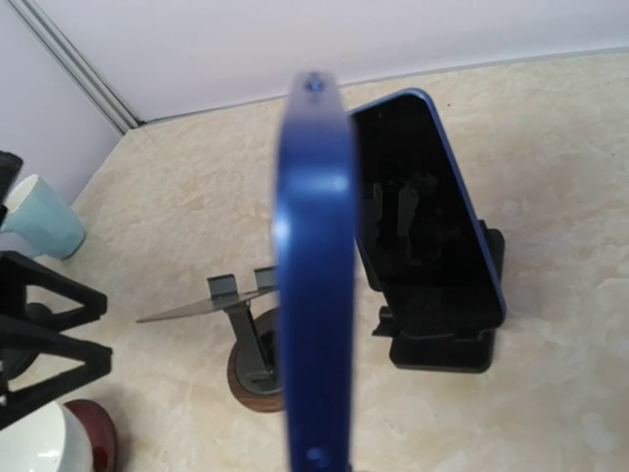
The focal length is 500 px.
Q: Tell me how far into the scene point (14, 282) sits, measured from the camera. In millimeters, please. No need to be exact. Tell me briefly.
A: Roughly 310 millimetres.
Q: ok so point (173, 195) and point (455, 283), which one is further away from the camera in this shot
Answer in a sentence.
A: That's point (173, 195).
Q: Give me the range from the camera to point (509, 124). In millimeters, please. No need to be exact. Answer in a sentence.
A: I'd estimate 439 millimetres.
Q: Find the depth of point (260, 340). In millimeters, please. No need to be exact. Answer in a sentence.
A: I'd say 359 millimetres.
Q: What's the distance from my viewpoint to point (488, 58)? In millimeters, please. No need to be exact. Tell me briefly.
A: Approximately 538 millimetres.
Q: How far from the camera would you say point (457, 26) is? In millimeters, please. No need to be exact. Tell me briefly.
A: Maybe 521 millimetres.
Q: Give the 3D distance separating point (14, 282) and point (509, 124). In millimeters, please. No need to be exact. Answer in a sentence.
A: The distance is about 428 millimetres.
